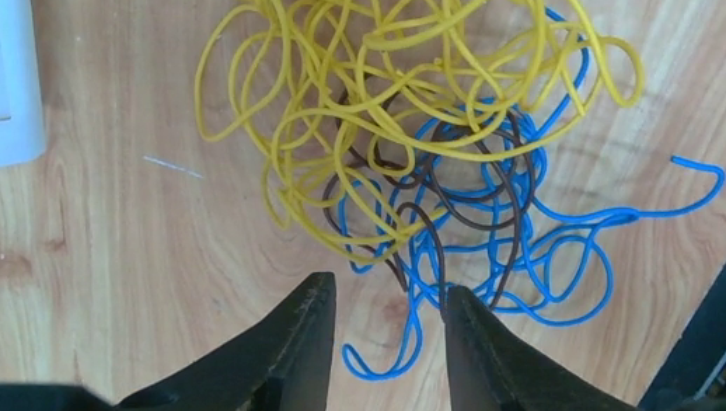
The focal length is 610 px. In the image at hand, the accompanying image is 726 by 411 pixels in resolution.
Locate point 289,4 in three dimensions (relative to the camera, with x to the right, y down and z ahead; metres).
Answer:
(-0.023, -0.064, 0.195)

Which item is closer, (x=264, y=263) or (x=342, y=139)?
(x=342, y=139)

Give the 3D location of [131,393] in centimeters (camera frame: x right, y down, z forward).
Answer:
(-10.9, 8.9, 28.9)

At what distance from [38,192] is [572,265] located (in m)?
0.21

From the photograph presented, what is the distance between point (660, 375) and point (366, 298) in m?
0.15

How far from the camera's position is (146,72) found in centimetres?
21.2

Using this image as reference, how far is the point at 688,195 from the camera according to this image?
212 mm

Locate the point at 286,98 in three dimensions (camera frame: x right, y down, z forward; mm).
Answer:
(-26, -37, 210)

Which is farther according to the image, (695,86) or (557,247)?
(557,247)

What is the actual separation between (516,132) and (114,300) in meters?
0.18

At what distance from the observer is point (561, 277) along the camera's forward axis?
0.768ft

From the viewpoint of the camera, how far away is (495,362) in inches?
3.56

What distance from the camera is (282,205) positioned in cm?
23.2

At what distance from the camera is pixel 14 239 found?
0.25 m

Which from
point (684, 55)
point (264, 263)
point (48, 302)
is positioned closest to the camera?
point (684, 55)

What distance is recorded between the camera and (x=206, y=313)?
0.26 m

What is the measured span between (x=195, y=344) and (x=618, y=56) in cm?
20.6

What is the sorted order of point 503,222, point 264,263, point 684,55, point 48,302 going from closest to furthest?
point 684,55
point 503,222
point 264,263
point 48,302

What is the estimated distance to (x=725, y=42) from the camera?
0.19m

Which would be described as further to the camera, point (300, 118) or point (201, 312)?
point (201, 312)

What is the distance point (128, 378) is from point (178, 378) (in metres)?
0.22

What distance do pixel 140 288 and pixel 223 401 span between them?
0.20 metres

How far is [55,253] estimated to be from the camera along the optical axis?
0.832ft
